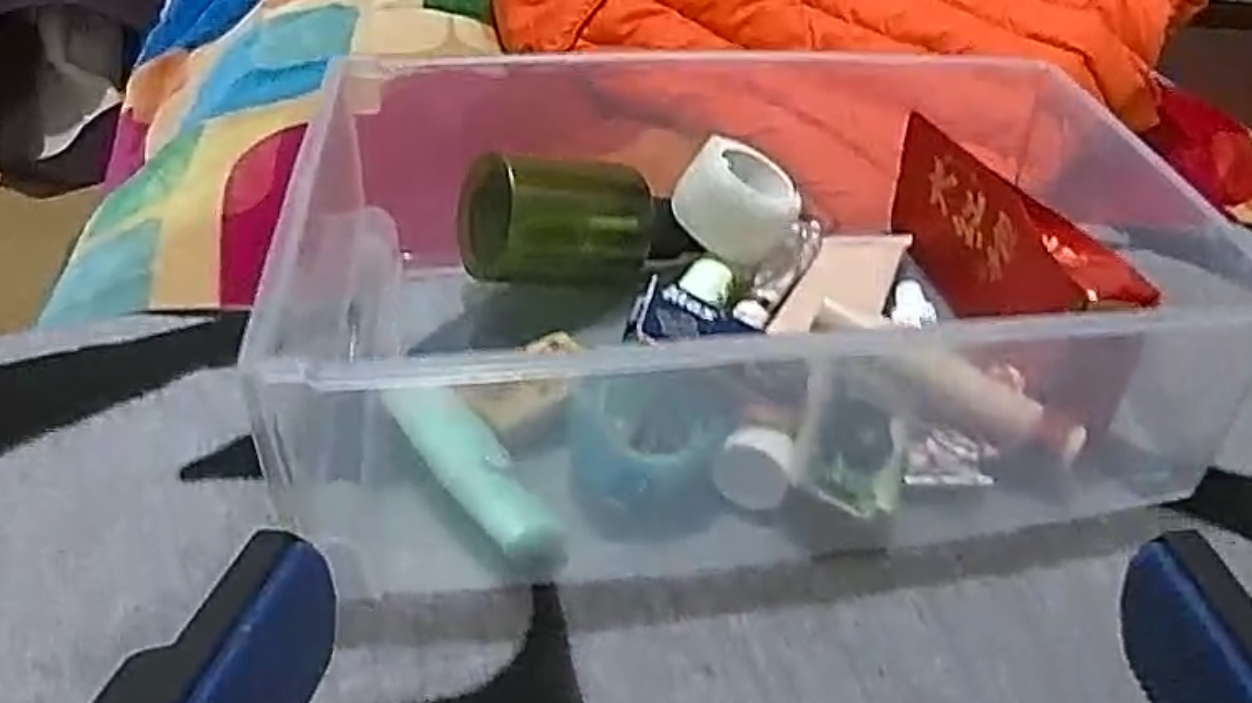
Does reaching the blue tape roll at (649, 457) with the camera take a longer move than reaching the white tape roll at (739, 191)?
No.
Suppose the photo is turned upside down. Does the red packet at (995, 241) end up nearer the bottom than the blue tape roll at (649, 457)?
Yes.
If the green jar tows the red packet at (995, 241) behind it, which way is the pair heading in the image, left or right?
Left.
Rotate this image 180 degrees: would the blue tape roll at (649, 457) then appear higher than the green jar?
Yes.
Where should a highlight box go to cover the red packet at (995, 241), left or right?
Right.
